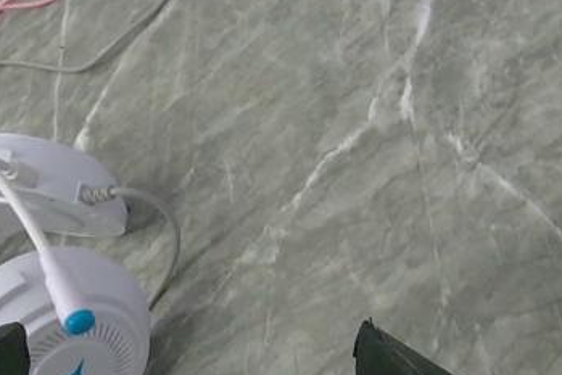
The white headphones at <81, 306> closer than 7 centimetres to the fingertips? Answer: yes
